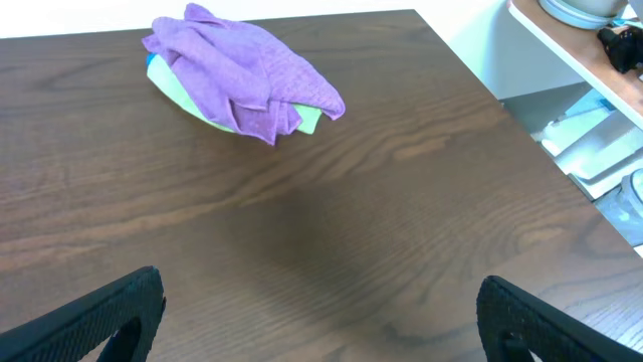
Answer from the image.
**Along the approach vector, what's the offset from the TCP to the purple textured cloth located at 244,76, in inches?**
12.4in along the approach axis.

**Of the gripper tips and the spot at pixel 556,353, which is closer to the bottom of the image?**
The spot at pixel 556,353 is closer to the bottom edge than the gripper tips.

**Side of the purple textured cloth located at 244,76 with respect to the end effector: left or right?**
Left, judging by the image.

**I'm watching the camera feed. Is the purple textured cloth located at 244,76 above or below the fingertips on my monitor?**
In the image, the purple textured cloth located at 244,76 is above the fingertips.

